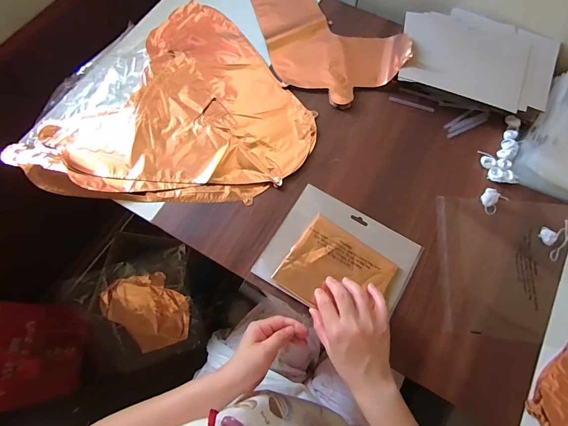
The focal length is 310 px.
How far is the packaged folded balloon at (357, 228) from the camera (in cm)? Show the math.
Opposite edges: (278, 228), (400, 296)
True size ~ 20.2 cm
Size in pixels = sqrt((400 - 278)**2 + (296 - 228)**2) = 140 px
Depth = focal length * true size / size in pixels = 310 * 20.2 / 140 = 44.7 cm
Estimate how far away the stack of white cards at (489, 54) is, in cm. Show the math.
Opposite edges: (404, 33), (553, 75)
True size ~ 27.5 cm
Size in pixels = sqrt((553 - 404)**2 + (75 - 33)**2) = 155 px
Depth = focal length * true size / size in pixels = 310 * 27.5 / 155 = 55.0 cm
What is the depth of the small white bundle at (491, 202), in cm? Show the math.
Opposite edges: (484, 212), (501, 195)
True size ~ 3.6 cm
Size in pixels = sqrt((501 - 484)**2 + (212 - 195)**2) = 24 px
Depth = focal length * true size / size in pixels = 310 * 3.6 / 24 = 46.5 cm
